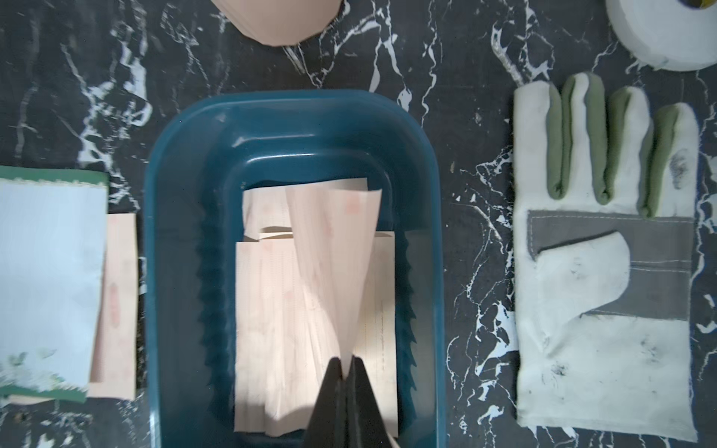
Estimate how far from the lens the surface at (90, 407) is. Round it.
0.20 metres
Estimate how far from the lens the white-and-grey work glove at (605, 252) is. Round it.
0.19 metres
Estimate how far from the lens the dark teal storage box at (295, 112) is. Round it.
0.15 metres
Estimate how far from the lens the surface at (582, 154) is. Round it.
0.19 metres
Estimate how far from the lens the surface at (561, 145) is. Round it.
0.19 metres
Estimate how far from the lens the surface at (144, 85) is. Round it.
0.20 metres
